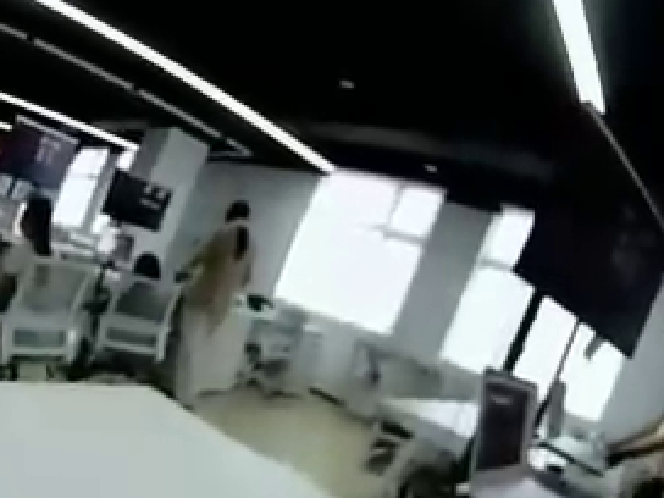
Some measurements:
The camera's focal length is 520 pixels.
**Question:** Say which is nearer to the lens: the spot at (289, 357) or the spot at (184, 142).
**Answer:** spot at (289, 357)

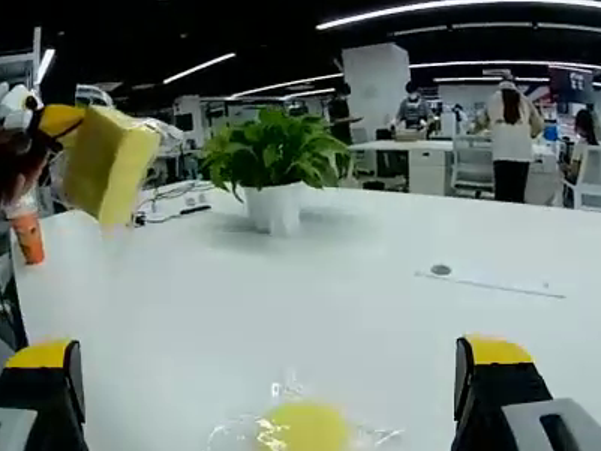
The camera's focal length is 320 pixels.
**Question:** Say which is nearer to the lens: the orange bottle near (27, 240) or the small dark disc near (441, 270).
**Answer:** small dark disc

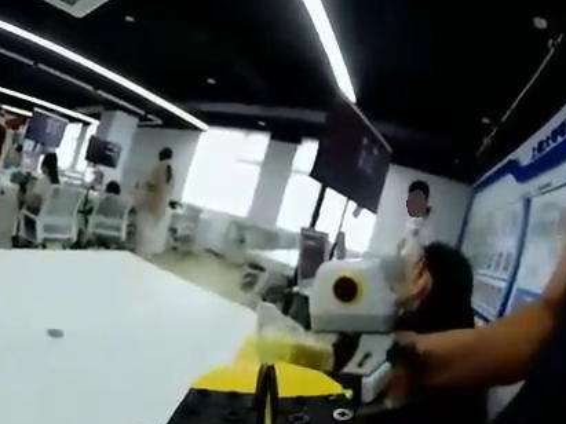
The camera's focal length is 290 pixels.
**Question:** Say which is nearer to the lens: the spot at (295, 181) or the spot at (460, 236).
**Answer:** spot at (460, 236)

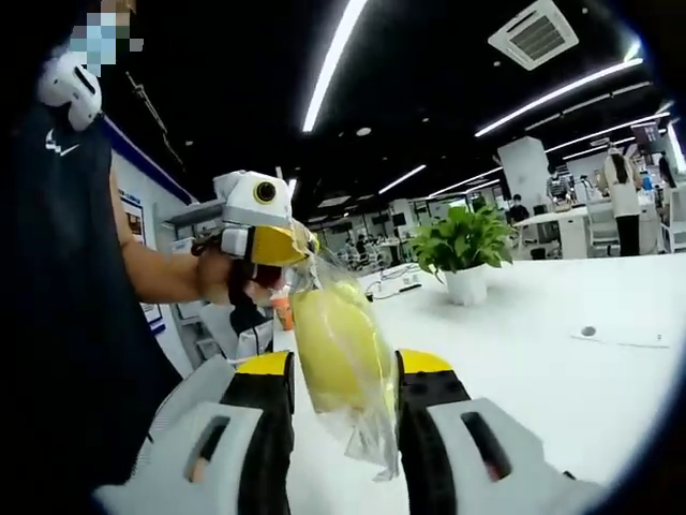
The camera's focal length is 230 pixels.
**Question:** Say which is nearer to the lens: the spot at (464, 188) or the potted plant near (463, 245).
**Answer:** potted plant near (463, 245)

